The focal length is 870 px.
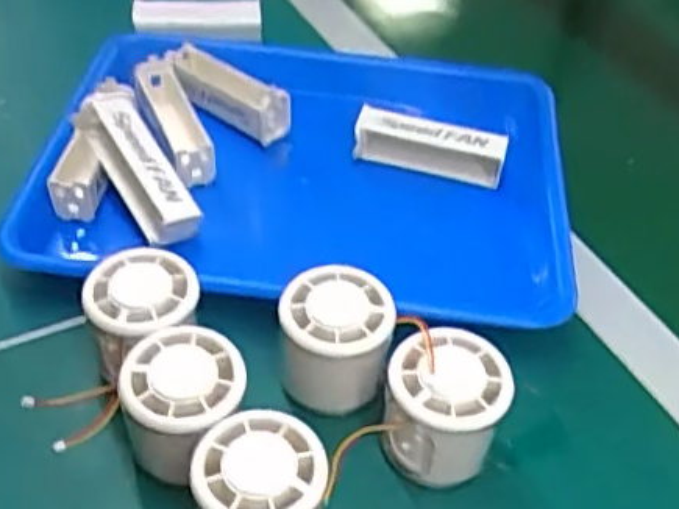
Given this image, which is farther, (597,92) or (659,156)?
(659,156)

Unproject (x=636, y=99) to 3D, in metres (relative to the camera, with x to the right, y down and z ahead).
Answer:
(0.407, -0.213, 1.211)

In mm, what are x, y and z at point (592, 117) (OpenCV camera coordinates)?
(357, -193, 1243)

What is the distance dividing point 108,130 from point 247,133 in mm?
101

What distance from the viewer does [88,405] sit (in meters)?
0.439

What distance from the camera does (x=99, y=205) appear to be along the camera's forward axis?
1.780 ft

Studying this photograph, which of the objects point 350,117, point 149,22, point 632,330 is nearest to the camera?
point 632,330

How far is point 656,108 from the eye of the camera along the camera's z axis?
4.031ft

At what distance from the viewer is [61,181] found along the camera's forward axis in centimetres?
52.5

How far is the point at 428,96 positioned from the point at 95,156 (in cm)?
25.9

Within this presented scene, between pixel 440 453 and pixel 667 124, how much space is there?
3.260 ft

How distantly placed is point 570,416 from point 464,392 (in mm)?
86

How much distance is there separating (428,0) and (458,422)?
1943 millimetres

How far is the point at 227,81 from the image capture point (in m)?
0.610

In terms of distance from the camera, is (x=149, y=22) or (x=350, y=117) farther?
(x=149, y=22)

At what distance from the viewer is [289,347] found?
0.463 m

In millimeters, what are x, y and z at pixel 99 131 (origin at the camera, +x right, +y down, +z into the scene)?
(-153, -78, 549)

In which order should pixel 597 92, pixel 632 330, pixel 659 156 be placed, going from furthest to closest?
pixel 659 156 → pixel 597 92 → pixel 632 330

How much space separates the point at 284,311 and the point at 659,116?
970mm

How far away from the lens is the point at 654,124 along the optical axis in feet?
4.132

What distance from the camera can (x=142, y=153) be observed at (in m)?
0.528

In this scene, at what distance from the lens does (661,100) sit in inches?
47.36

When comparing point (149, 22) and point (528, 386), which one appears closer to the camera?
point (528, 386)
